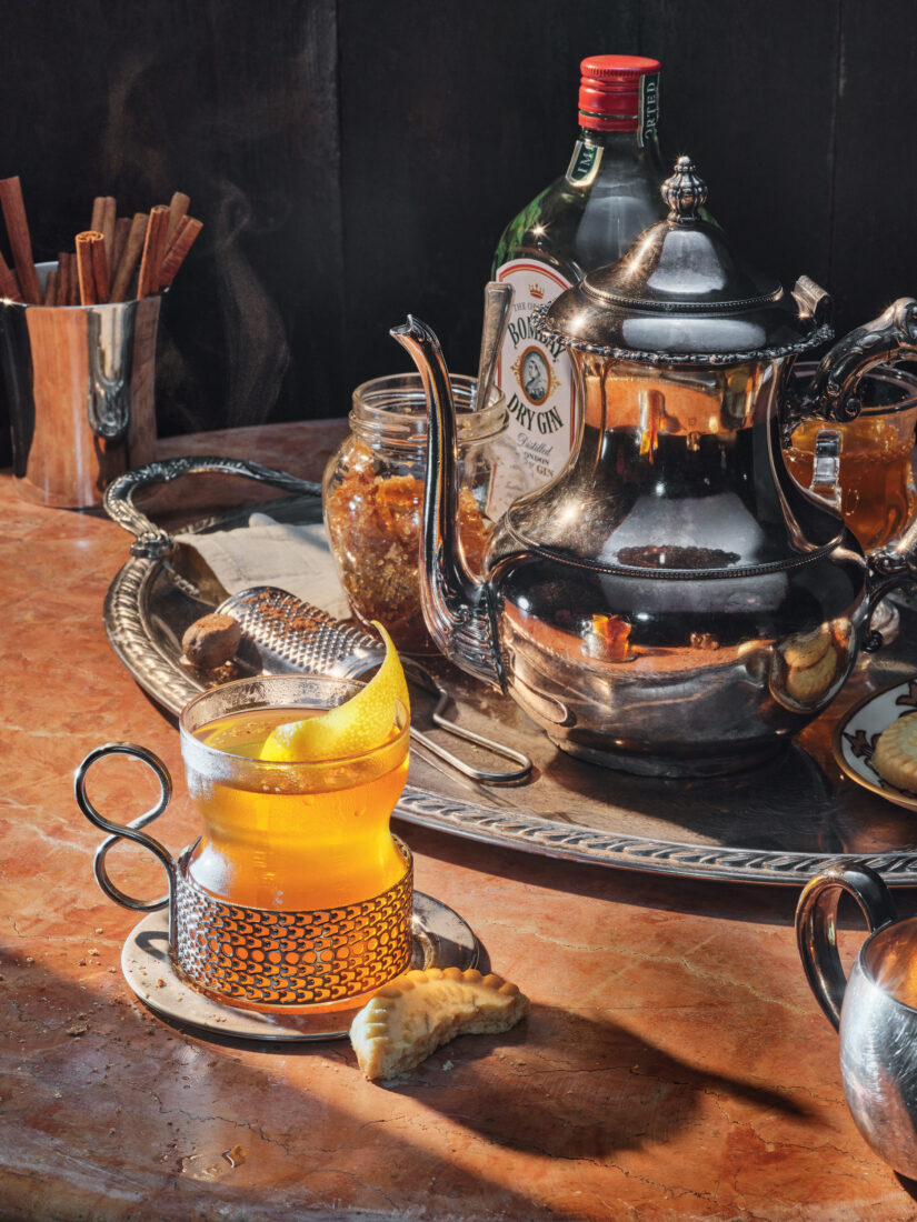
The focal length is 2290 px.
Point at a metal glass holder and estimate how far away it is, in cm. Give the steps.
Position in the image: (266, 941)
Edge pixels: (100, 887), (471, 963)
Size in pixels = sqrt((471 - 100)^2 + (963 - 887)^2) = 379 px
Actual size ≈ 12.2 cm
Distance = focal length * actual size / size in pixels = 2290 * 12.2 / 379 = 73.7 cm
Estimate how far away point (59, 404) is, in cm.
128.9
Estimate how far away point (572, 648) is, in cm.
84.2
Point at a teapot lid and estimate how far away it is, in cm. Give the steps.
Position in the image: (686, 296)
Edge pixels: (541, 308), (828, 301)
Size in pixels = sqrt((828 - 541)^2 + (308 - 301)^2) = 287 px
Actual size ≈ 10.3 cm
Distance = focal length * actual size / size in pixels = 2290 * 10.3 / 287 = 82.2 cm
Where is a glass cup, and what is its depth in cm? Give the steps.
Position in the image: (280, 853)
Edge pixels: (239, 680), (321, 1007)
Size in pixels = sqrt((321 - 239)^2 + (1007 - 680)^2) = 337 px
Actual size ≈ 10.8 cm
Distance = focal length * actual size / size in pixels = 2290 * 10.8 / 337 = 73.4 cm
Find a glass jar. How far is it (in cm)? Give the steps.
Position in the image: (398, 498)
Edge pixels: (368, 622), (419, 378)
Size in pixels = sqrt((419 - 368)^2 + (622 - 378)^2) = 249 px
Actual size ≈ 11.0 cm
Distance = focal length * actual size / size in pixels = 2290 * 11.0 / 249 = 101.2 cm
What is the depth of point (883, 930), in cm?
66.7
